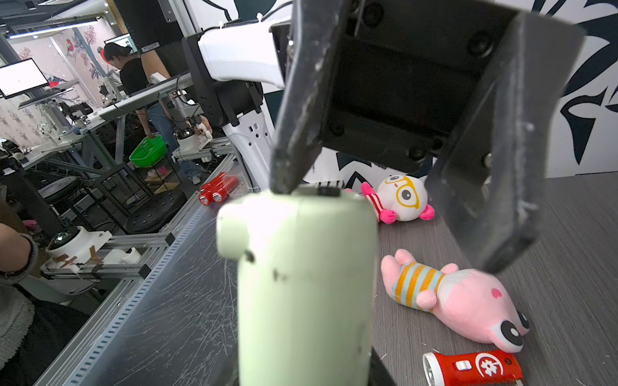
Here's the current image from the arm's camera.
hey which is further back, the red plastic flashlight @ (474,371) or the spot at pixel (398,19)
red plastic flashlight @ (474,371)

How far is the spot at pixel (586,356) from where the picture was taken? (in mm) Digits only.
355

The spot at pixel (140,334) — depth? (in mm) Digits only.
585

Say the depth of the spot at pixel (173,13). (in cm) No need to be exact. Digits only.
72

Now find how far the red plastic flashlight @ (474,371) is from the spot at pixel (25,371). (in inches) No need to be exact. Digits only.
37

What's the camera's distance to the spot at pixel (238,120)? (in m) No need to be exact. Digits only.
0.44

